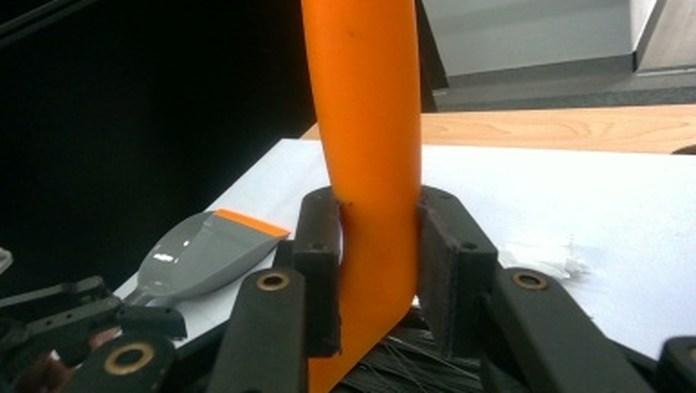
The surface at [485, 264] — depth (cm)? 7.5 centimeters
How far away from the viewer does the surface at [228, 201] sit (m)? 0.593 meters
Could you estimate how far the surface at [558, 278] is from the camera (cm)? 27.2 centimeters
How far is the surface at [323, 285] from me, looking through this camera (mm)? 75 millimeters
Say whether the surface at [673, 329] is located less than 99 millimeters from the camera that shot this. nope
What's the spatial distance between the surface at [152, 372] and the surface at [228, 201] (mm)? 562 millimeters
